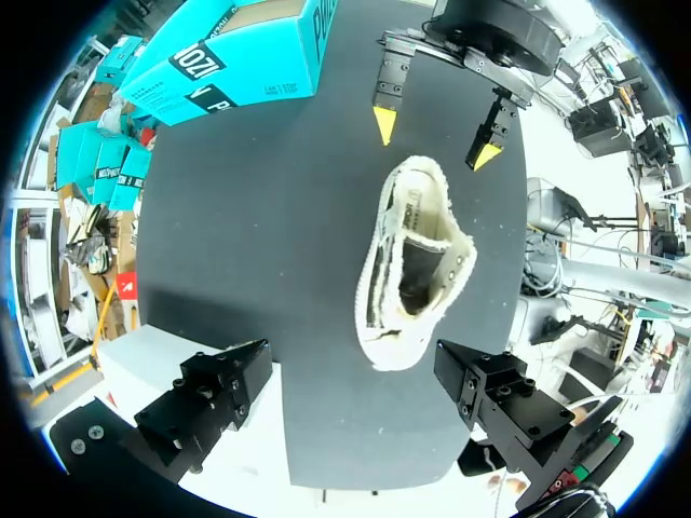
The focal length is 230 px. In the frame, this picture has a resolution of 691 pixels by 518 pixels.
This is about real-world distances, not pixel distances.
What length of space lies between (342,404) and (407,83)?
52.1cm

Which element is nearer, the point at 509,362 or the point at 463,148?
the point at 509,362

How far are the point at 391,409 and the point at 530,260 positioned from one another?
102.2 centimetres

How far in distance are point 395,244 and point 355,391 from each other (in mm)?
239

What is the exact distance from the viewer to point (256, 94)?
0.788ft

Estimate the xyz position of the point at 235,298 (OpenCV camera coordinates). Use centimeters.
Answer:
(-16.6, 4.7, 29.5)

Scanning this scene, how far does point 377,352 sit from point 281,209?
0.714 ft

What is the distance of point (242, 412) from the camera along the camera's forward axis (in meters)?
0.067

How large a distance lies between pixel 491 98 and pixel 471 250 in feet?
1.087

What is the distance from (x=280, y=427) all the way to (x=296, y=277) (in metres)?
0.273

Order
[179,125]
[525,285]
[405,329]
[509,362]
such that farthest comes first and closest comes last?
1. [525,285]
2. [179,125]
3. [405,329]
4. [509,362]

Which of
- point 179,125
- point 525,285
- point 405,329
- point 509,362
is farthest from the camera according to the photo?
point 525,285

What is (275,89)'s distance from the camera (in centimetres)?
23.5

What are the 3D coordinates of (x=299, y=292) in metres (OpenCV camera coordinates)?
(-0.069, 0.037, 0.297)

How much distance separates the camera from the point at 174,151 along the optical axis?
26.8 centimetres

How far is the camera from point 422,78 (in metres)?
0.268

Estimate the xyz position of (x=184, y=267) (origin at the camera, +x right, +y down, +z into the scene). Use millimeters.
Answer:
(-263, 3, 288)

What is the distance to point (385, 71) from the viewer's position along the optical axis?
0.126 m

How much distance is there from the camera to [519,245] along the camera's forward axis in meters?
0.299

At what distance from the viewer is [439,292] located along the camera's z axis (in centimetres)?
21.4

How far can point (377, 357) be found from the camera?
26.1 centimetres

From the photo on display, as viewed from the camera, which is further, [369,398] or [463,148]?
[369,398]

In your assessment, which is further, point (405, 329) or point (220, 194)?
point (220, 194)
